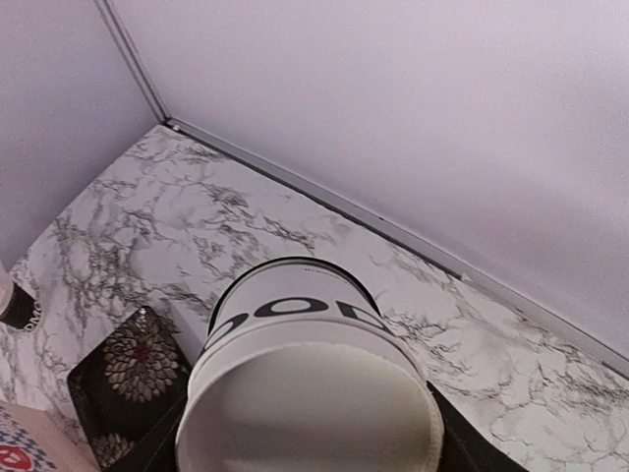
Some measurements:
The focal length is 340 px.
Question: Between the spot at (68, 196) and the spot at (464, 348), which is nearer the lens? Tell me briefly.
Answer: the spot at (464, 348)

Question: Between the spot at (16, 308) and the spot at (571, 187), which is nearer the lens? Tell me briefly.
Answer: the spot at (571, 187)

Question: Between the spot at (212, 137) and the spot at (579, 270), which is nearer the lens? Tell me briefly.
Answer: the spot at (579, 270)

